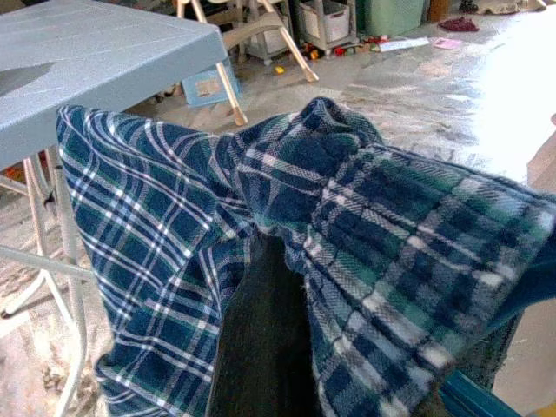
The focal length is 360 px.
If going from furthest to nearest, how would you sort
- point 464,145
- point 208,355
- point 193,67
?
1. point 464,145
2. point 193,67
3. point 208,355

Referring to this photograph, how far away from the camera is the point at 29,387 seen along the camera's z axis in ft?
3.02

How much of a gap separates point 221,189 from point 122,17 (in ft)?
2.42

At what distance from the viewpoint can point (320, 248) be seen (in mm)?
65

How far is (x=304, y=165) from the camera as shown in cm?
6.9

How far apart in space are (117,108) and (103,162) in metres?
0.38

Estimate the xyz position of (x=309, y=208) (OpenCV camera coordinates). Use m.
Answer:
(0.006, 0.000, 0.068)

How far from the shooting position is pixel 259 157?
0.252 feet

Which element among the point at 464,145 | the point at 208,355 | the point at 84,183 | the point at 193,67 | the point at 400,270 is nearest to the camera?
the point at 400,270

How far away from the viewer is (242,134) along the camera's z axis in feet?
0.28

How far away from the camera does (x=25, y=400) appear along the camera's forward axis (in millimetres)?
900

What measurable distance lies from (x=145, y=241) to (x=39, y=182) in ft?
3.04

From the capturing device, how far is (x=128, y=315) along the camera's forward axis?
148mm

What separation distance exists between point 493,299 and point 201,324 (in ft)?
0.31

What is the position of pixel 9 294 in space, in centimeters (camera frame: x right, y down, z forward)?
(-88.8, 28.1, 114.2)

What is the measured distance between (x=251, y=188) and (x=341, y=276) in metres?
0.03

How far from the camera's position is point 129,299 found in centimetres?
14.9

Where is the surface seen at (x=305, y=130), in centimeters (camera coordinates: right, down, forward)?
(0.5, -1.5, 7.0)

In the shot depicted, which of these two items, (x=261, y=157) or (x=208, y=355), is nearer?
(x=261, y=157)

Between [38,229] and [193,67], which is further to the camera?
[38,229]

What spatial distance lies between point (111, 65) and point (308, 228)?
53.6cm

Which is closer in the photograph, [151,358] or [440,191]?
[440,191]

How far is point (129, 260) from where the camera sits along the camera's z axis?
0.15 m
